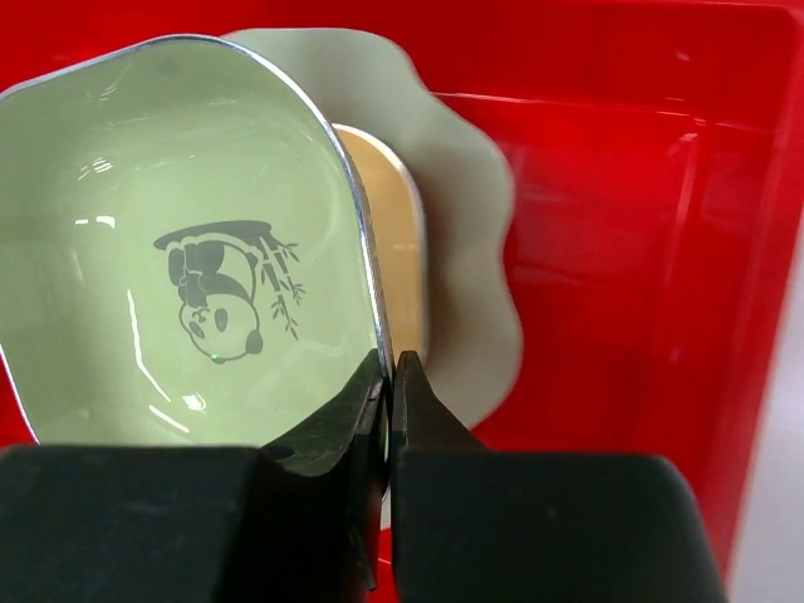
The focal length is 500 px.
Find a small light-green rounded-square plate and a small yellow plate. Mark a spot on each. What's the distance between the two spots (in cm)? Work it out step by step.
Small light-green rounded-square plate: at (189, 250), depth ≈ 18.4 cm
Small yellow plate: at (401, 228), depth ≈ 20.1 cm
Offset in the image plane ≈ 8.0 cm
Depth offset = 20.1 - 18.4 = 1.7 cm
Distance = √(offset in the image plane² + depth offset²) = √(8.0² + 1.7²) = 8.2 cm
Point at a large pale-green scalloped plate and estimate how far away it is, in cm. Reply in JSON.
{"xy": [471, 250], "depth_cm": 19.9}
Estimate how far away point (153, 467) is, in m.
0.033
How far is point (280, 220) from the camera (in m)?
0.172
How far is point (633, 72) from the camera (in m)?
0.214
